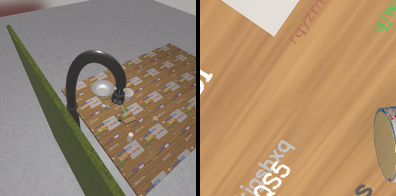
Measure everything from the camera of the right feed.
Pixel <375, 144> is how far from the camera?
20.7cm
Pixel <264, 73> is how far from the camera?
19.3cm
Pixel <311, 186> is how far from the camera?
21.3cm
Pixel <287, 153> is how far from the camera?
20.6cm
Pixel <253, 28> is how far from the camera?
18.7cm
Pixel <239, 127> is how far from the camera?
19.9cm
